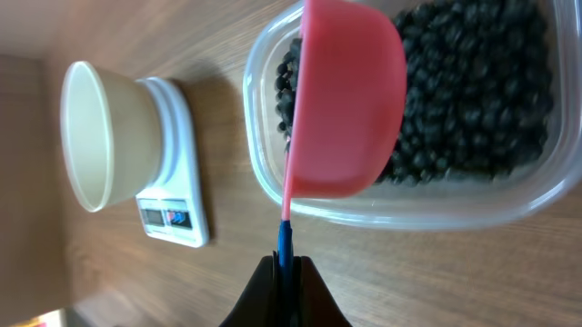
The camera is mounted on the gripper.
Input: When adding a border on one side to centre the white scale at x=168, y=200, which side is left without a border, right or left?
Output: right
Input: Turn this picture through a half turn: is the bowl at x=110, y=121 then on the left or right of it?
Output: right
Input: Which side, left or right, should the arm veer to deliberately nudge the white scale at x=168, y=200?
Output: left
